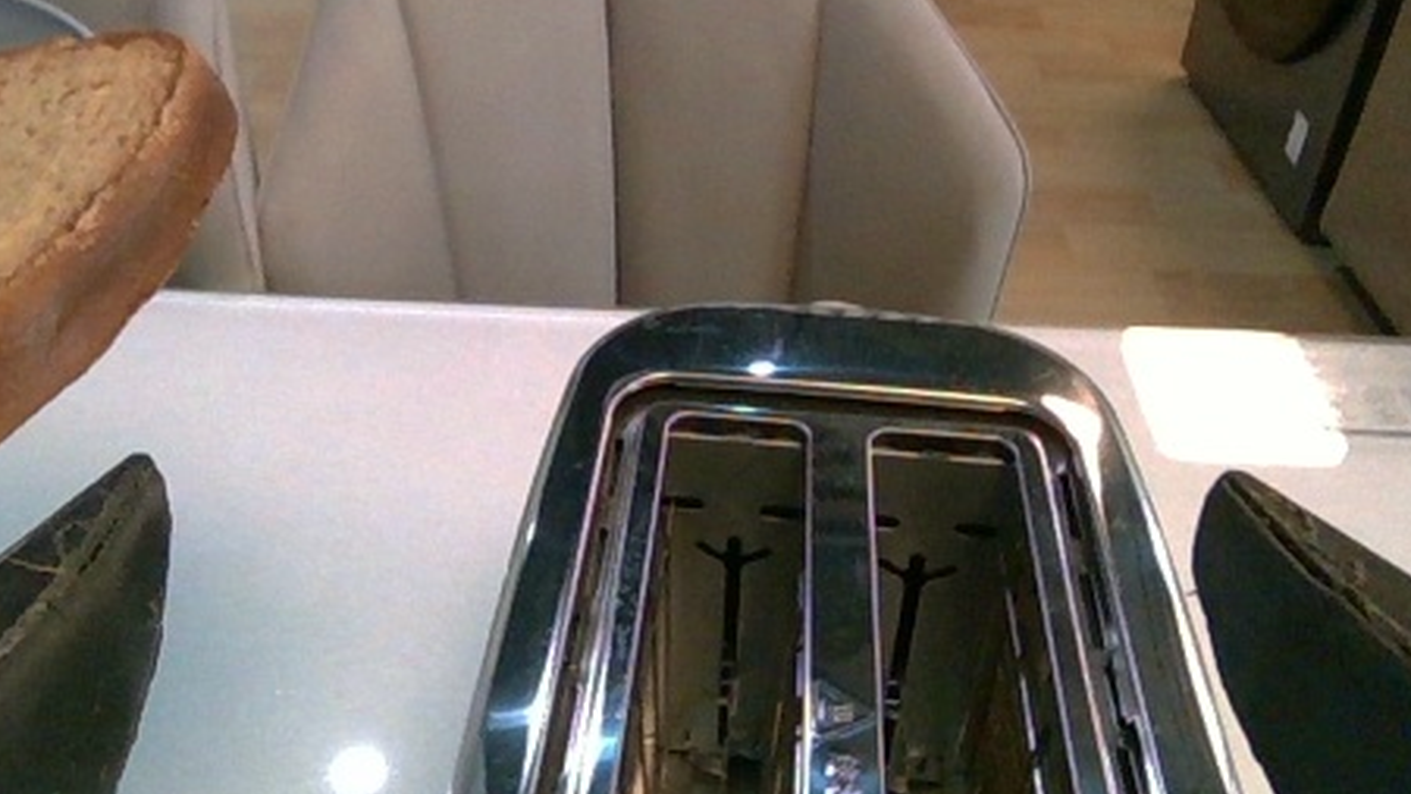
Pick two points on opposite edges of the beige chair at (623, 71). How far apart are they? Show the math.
Real size ≈ 44.9 cm
Opposite edges: (303, 62), (986, 82)
Size in pixels = √((986 − 303)² + (82 − 62)²) = 683 px
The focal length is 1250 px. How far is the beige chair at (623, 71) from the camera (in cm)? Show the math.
Depth = focal length × real size / size in pixels = 1250 × 44.9 / 683 = 82.2 cm
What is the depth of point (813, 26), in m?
0.86
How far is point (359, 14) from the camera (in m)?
0.82
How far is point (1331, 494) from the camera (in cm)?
57.2
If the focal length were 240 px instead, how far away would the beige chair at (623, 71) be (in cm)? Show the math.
Depth = focal length × real size / size in pixels = 240 × 44.9 / 683 = 15.8 cm
